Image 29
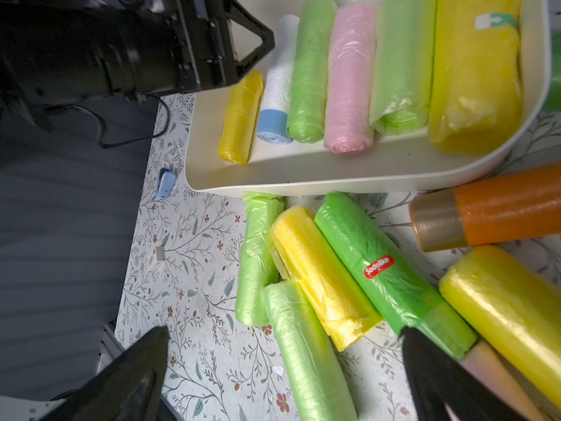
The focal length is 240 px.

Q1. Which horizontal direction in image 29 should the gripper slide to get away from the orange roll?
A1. left

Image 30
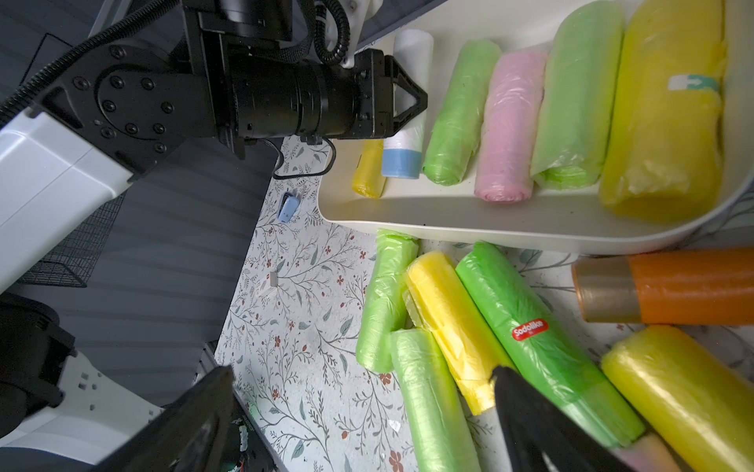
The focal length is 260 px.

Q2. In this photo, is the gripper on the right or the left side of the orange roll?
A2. left

